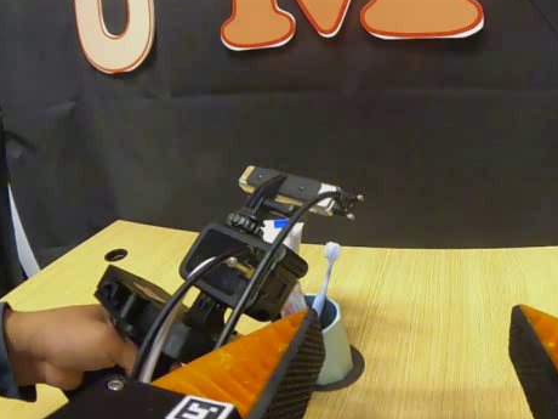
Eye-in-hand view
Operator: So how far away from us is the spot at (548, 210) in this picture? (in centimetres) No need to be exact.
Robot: 50 cm
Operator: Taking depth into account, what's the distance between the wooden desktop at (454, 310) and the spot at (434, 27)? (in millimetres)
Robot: 433 mm
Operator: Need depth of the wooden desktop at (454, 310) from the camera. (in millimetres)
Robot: 488 mm
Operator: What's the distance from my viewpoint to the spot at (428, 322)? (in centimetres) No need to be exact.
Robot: 48 cm
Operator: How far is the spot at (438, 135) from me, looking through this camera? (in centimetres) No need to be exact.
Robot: 50 cm
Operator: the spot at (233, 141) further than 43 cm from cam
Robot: yes
